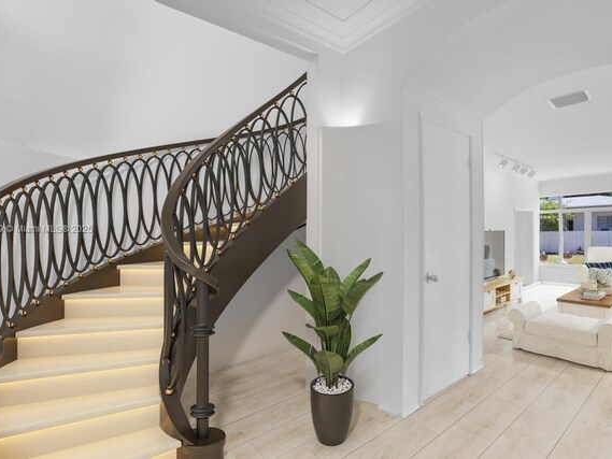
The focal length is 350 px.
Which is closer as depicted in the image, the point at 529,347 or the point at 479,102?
the point at 479,102

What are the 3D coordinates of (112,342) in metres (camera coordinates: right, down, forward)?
(-1.38, 0.80, 2.48)

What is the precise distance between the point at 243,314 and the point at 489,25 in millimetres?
3507

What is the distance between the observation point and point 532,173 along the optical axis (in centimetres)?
754

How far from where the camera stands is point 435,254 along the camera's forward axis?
3052 millimetres

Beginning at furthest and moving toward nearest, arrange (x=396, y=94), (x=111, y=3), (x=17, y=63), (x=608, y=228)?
(x=608, y=228) → (x=111, y=3) → (x=17, y=63) → (x=396, y=94)

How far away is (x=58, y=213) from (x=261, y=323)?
2.42 meters

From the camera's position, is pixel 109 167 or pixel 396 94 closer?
pixel 396 94

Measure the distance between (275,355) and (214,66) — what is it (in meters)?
3.75

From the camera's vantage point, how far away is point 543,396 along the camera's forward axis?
3.06 metres

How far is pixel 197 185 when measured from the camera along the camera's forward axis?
2.36 meters

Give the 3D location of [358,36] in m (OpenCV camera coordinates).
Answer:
(0.44, -1.63, 2.99)

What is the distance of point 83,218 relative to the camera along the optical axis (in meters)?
3.41

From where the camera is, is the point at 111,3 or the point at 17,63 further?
the point at 111,3

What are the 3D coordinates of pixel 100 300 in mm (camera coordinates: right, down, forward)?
(-1631, 563, 2760)

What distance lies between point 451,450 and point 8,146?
169 inches

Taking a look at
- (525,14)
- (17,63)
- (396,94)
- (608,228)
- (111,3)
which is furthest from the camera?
(608,228)

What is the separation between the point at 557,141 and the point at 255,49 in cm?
511

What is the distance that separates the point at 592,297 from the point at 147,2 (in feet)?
23.3

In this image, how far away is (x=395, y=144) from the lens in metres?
2.78

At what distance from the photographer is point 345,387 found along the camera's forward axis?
2.42m

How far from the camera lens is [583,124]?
202 inches

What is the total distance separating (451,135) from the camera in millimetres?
3295
